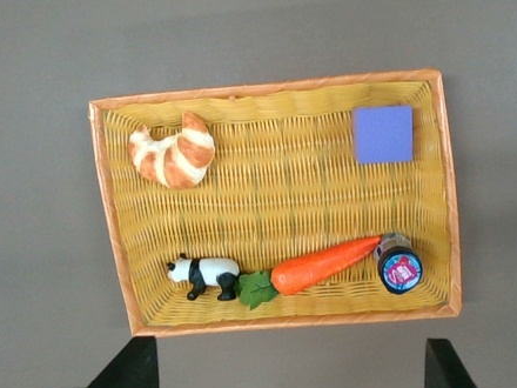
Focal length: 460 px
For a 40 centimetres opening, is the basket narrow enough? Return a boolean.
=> true
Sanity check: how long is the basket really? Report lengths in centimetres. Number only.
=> 39.7
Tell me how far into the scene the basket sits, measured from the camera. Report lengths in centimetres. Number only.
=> 57.3
